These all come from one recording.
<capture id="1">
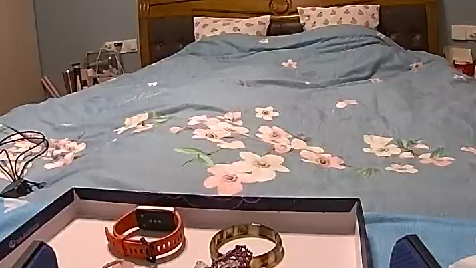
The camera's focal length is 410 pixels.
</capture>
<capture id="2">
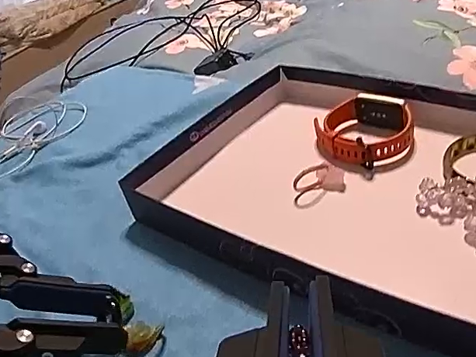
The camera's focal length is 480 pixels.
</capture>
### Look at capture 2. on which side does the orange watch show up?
right

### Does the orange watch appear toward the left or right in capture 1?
left

